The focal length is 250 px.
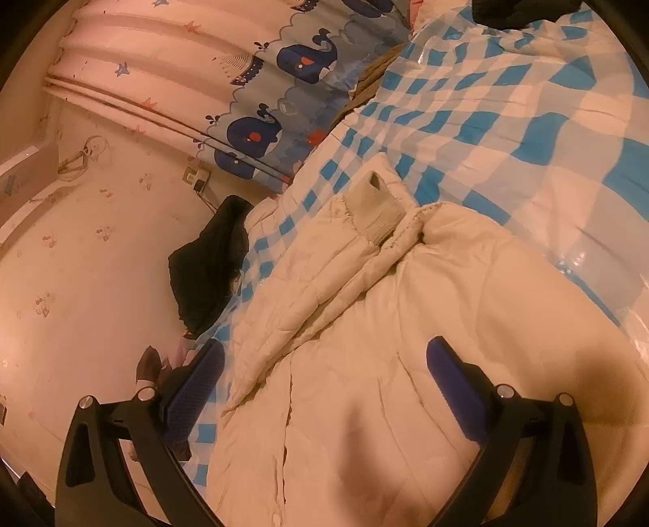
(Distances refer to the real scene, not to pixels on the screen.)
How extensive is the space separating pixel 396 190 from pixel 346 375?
8.24 inches

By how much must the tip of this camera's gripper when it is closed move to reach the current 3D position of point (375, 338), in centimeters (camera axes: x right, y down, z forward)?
(4.2, 2.3, 8.7)

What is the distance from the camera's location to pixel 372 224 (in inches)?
10.64

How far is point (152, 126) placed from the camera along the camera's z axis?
79.5cm

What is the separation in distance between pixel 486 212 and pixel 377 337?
0.148m

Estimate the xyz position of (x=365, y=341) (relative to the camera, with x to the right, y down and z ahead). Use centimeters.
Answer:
(3.5, 6.4, 22.4)

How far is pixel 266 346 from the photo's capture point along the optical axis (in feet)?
1.066

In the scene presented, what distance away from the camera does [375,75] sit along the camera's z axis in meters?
0.605

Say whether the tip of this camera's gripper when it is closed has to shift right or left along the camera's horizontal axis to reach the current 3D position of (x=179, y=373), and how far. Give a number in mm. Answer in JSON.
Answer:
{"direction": "left", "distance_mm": 60}

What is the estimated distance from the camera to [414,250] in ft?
0.747

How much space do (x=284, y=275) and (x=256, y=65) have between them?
37.80 inches

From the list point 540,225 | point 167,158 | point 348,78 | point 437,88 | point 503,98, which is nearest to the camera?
point 540,225

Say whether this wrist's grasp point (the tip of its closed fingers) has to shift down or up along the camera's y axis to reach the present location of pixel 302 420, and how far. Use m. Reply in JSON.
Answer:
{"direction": "down", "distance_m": 0.117}

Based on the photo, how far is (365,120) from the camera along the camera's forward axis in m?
0.584

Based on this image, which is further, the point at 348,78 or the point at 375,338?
the point at 348,78

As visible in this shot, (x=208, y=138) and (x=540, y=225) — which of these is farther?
(x=208, y=138)

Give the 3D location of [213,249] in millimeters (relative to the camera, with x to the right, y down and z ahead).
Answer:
(-456, -91, 937)

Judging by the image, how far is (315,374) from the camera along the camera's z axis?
0.829 feet

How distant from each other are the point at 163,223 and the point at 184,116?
62.2cm

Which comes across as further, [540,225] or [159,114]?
[159,114]

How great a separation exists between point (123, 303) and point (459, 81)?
129.7 centimetres

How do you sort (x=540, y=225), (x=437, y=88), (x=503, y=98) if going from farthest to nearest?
(x=437, y=88) → (x=503, y=98) → (x=540, y=225)

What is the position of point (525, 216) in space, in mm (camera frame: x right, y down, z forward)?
(150, -42, 142)

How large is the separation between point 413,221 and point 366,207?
0.071 metres

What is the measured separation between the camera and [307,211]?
2.356 feet

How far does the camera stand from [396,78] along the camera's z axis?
1.680ft

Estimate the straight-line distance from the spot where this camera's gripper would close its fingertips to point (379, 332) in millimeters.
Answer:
100
